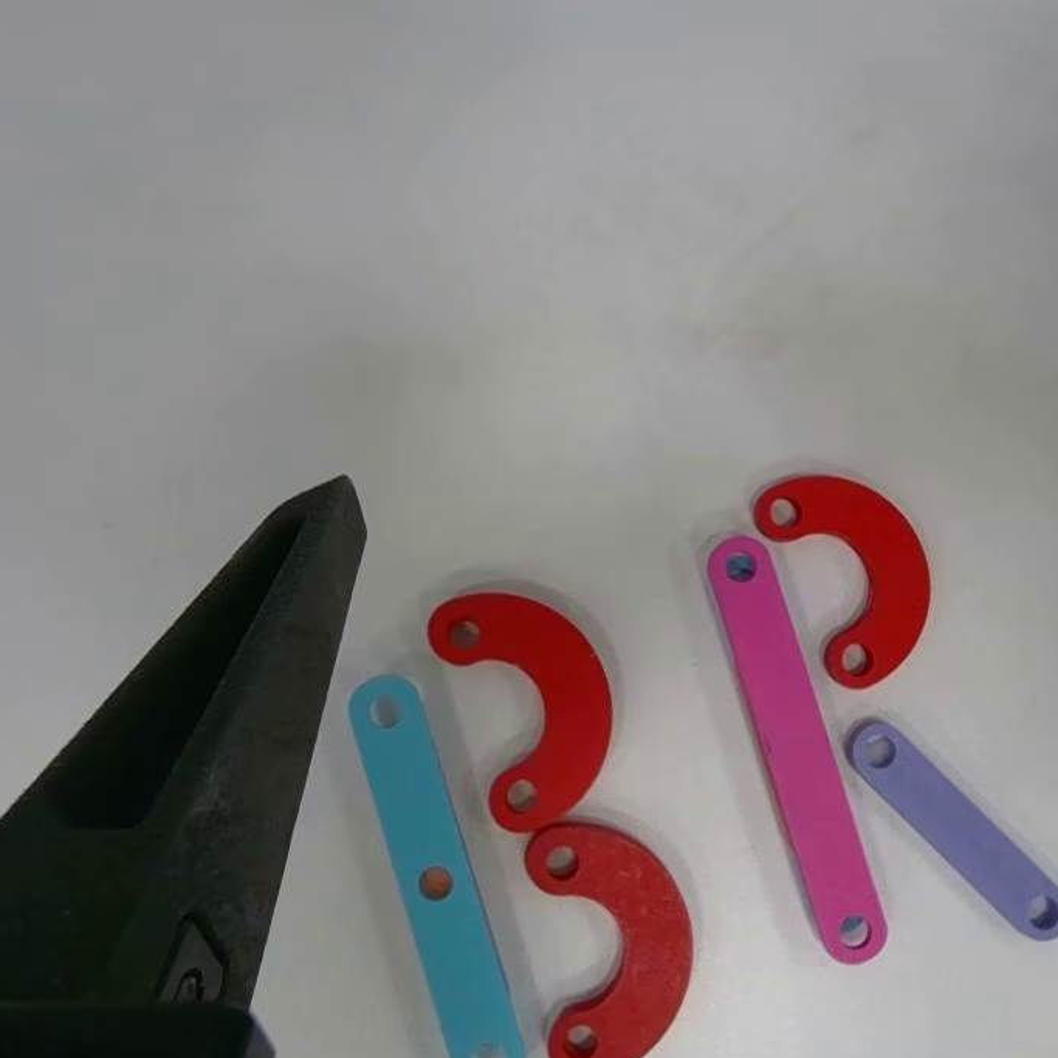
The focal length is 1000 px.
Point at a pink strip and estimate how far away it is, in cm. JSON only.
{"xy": [803, 769], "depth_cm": 29.9}
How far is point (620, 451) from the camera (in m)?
0.315
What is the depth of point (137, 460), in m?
0.299
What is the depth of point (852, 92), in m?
0.344
